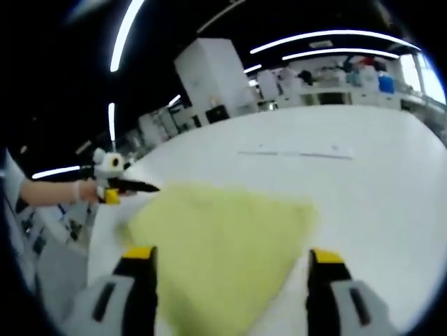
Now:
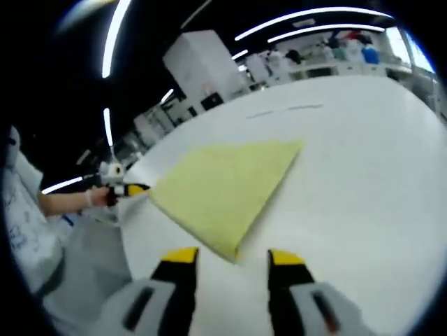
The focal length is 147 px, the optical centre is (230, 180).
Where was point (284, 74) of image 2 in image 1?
[295, 95]
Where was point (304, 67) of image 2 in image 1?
[316, 90]
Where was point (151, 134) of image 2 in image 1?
[153, 136]
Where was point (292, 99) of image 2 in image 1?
[305, 134]
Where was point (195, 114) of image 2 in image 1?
[198, 124]
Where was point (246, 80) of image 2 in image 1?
[254, 96]
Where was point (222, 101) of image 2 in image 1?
[227, 116]
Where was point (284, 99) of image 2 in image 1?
[293, 133]
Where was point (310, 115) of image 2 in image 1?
[329, 179]
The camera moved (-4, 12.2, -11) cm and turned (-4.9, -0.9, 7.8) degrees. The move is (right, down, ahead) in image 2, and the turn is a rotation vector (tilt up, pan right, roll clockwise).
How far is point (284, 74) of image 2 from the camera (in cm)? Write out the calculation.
Match in image 1: (295, 95)
Lens distortion: too large to triangulate
Estimated depth ≈ 170.5 cm
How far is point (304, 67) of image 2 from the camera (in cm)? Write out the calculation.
Match in image 1: (316, 90)
Lens distortion: too large to triangulate
Estimated depth ≈ 158.7 cm
